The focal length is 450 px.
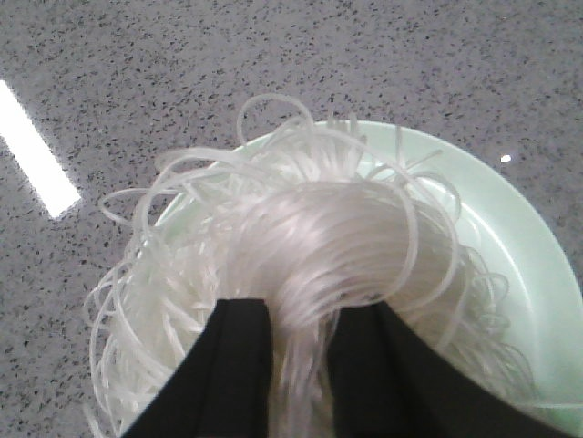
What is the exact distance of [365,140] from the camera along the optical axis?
212 mm

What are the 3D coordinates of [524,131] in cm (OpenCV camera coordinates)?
(11.8, -3.8, 22.6)

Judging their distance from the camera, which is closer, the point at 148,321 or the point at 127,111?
the point at 148,321

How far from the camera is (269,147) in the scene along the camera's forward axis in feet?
0.473

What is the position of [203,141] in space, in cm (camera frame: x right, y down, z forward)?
(-4.6, -3.6, 24.6)

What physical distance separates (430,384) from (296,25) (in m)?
0.246

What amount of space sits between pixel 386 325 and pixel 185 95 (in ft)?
0.684

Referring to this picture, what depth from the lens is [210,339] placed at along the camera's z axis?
8.7cm

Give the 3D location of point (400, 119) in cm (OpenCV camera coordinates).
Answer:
(5.9, -4.7, 23.8)

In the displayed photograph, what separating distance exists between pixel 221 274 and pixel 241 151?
0.089 meters

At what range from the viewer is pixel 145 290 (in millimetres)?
151

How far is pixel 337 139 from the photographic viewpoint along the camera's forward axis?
0.140 m

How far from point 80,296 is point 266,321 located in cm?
15.5

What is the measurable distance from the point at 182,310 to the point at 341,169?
0.067m

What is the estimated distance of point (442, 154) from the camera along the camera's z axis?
20.6 cm

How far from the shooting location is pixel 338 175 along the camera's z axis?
5.30 inches

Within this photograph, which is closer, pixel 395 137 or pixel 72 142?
pixel 395 137

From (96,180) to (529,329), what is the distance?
0.219 meters

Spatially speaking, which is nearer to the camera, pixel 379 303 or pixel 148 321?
pixel 379 303

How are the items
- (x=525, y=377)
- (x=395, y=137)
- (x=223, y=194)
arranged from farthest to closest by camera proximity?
(x=395, y=137)
(x=525, y=377)
(x=223, y=194)

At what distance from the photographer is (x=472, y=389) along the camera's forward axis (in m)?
0.070

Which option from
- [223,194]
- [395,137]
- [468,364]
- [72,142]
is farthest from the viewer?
[72,142]

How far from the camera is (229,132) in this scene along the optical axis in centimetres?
24.7
